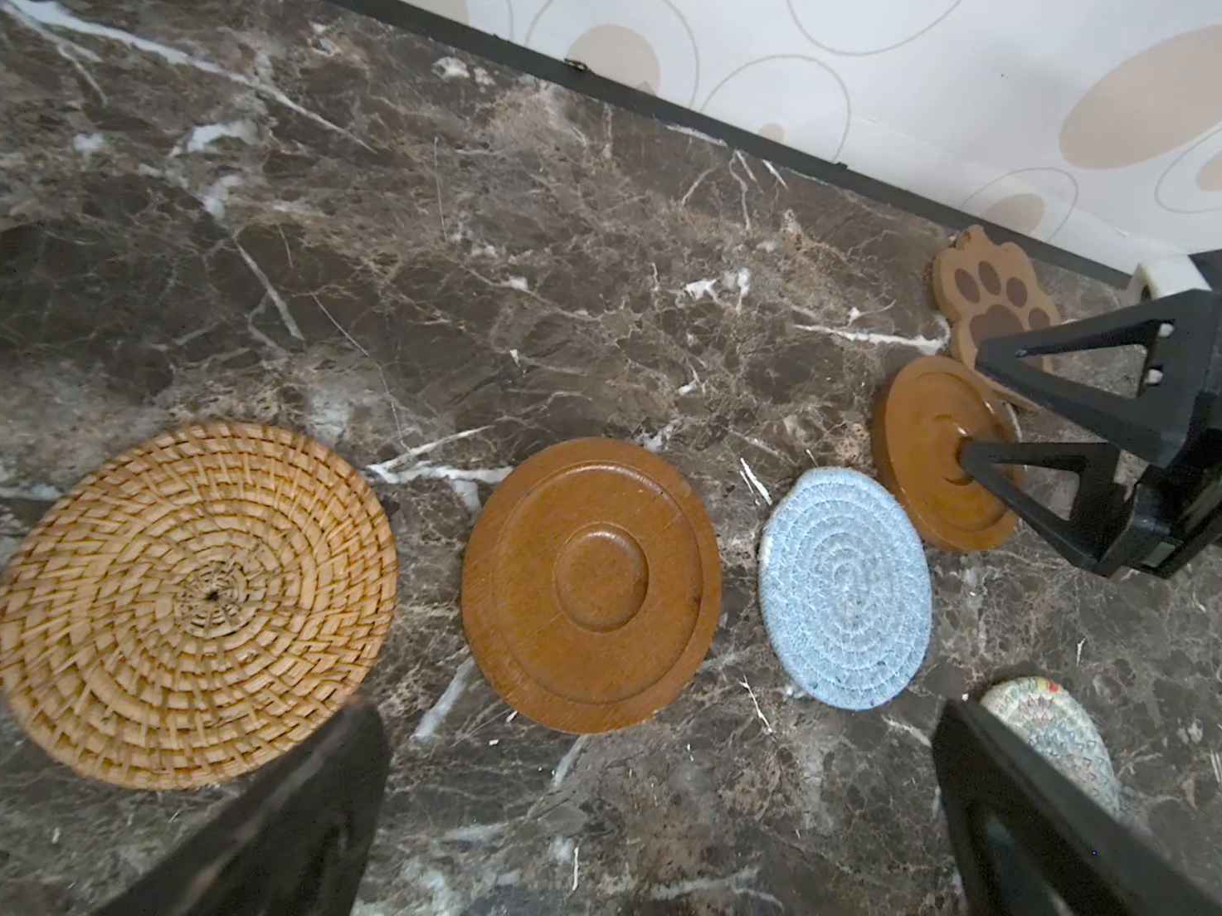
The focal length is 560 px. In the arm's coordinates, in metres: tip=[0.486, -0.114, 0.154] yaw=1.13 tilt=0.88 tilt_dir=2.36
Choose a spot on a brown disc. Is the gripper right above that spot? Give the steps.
Brown disc: pixel (593, 585)
Spot straight below the gripper: (523, 682)
Offset right in the image ~ 0.026 m
Offset up in the image ~ 0.034 m
Image right, in the arm's axes = (cos(yaw), sin(yaw)) = (cos(1.13), sin(1.13)) = (0.427, 0.904)
Image up, in the arm's axes = (-sin(yaw), cos(yaw)) = (-0.904, 0.427)
Move = offset right * image right + offset up * image up = 0.026 * (0.427, 0.904) + 0.034 * (-0.904, 0.427) = (-0.020, 0.038) m
New position = tip + move = (0.486, -0.114) + (-0.020, 0.038) = (0.466, -0.076) m
Distance to move = sqrt((-0.020)**2 + 0.038**2) = 0.043 m
Lined up (within 0.02 m)? 0.043 >= 0.02, so no
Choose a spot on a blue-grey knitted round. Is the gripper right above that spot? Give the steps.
Blue-grey knitted round: pixel (844, 589)
Spot straight below the gripper: (523, 682)
Offset right in the image ~ 0.154 m
Offset up in the image ~ 0.035 m
Image right, in the arm's axes = (cos(yaw), sin(yaw)) = (cos(1.13), sin(1.13)) = (0.427, 0.904)
Image up, in the arm's axes = (-sin(yaw), cos(yaw)) = (-0.904, 0.427)
Move = offset right * image right + offset up * image up = 0.154 * (0.427, 0.904) + 0.035 * (-0.904, 0.427) = (0.034, 0.154) m
New position = tip + move = (0.486, -0.114) + (0.034, 0.154) = (0.520, 0.040) m
Distance to move = sqrt(0.034**2 + 0.154**2) = 0.158 m
Lined up (within 0.02 m)? 0.158 >= 0.02, so no
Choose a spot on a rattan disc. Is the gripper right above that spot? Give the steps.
Rattan disc: pixel (191, 606)
Spot straight below the gripper: (523, 682)
Offset right in the image ~ -0.108 m
Offset up in the image ~ 0.024 m
Image right, in the arm's axes = (cos(yaw), sin(yaw)) = (cos(1.13), sin(1.13)) = (0.427, 0.904)
Image up, in the arm's axes = (-sin(yaw), cos(yaw)) = (-0.904, 0.427)
Move = offset right * image right + offset up * image up = -0.108 * (0.427, 0.904) + 0.024 * (-0.904, 0.427) = (-0.068, -0.087) m
New position = tip + move = (0.486, -0.114) + (-0.068, -0.087) = (0.418, -0.201) m
Distance to move = sqrt((-0.068)**2 + (-0.087)**2) = 0.110 m
Lined up (within 0.02 m)? 0.110 >= 0.02, so no
